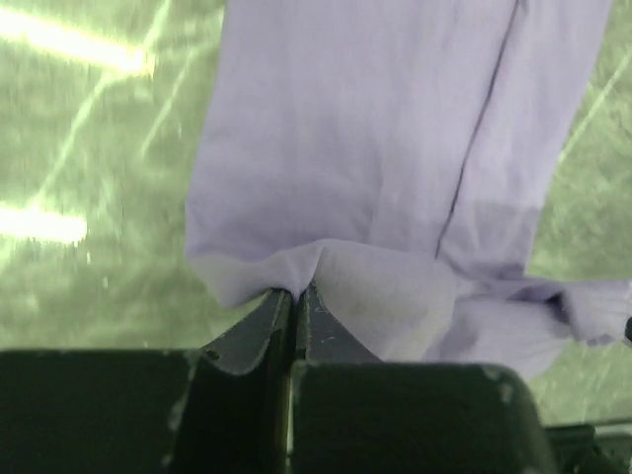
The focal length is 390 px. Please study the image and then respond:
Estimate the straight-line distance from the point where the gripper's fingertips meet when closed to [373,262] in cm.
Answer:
3.5

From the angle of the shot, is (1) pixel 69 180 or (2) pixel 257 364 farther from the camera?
(1) pixel 69 180

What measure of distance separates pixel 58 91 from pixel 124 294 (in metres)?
0.105

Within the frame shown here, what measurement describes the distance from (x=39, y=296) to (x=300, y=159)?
6.07 inches

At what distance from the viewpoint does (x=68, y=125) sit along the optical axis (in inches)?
7.12

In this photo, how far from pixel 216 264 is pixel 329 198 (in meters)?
0.078

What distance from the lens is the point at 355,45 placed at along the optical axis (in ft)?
0.707

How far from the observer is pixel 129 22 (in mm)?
180

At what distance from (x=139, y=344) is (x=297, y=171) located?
134 millimetres

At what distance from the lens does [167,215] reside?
8.19 inches

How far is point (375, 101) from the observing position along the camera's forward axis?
229 mm

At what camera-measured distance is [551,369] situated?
14.80 inches

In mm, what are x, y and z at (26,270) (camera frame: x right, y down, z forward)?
(-143, 15, 189)

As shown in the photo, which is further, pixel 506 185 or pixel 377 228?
pixel 506 185

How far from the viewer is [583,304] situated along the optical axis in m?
0.228

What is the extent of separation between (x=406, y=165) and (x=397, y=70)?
58 mm

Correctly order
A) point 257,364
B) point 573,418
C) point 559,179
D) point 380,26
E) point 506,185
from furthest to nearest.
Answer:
1. point 573,418
2. point 559,179
3. point 506,185
4. point 380,26
5. point 257,364

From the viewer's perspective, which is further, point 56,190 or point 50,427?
point 56,190

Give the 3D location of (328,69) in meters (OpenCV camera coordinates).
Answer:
(0.008, -0.094, 0.214)

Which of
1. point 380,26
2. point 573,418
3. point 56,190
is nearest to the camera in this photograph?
point 56,190

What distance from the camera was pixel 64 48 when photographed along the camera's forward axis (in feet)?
0.568

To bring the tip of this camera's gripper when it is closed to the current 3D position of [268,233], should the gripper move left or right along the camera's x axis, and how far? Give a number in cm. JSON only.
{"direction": "left", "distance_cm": 2.1}

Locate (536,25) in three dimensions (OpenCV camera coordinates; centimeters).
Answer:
(15.0, -14.5, 25.9)

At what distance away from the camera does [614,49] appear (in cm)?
30.1

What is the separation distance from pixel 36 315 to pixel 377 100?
22.0 cm

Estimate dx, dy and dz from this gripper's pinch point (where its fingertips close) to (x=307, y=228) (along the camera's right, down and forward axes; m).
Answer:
(0.002, -0.024, 0.086)

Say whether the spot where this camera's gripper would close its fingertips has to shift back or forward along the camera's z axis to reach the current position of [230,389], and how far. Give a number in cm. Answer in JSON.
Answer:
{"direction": "back", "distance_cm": 10.5}
